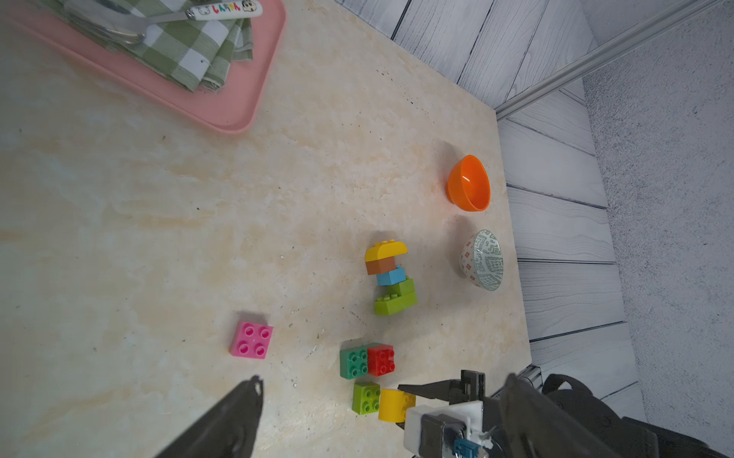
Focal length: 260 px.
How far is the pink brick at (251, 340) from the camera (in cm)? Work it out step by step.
Real span ≈ 3.4 cm
Endpoints: (234, 337), (268, 344)
Span in pixels = sqrt((268 - 234)^2 + (344 - 337)^2) = 35 px
Depth = focal length * real span / span in pixels = 260 * 3.4 / 35 = 25.3 cm
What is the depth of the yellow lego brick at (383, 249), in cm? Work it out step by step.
Real span ≈ 6.2 cm
Endpoints: (365, 254), (404, 245)
Span in pixels = sqrt((404 - 365)^2 + (254 - 245)^2) = 40 px
Depth = focal length * real span / span in pixels = 260 * 6.2 / 40 = 40.3 cm
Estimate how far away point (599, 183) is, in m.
0.642
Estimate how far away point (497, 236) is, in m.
0.674
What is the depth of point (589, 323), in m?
0.640
